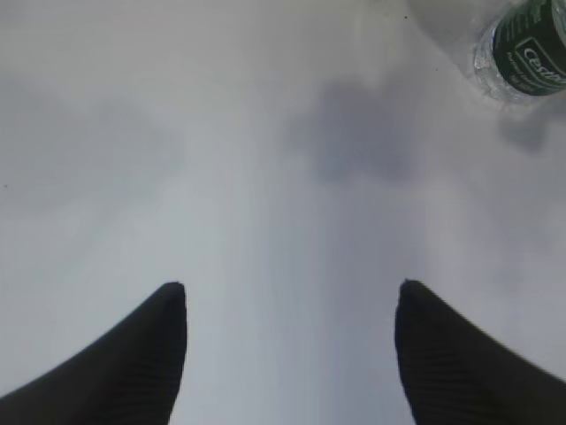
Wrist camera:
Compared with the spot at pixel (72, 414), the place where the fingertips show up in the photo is higher.
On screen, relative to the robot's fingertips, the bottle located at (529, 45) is higher.
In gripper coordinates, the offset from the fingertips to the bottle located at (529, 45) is 131 mm right, 64 mm up and 154 mm forward.
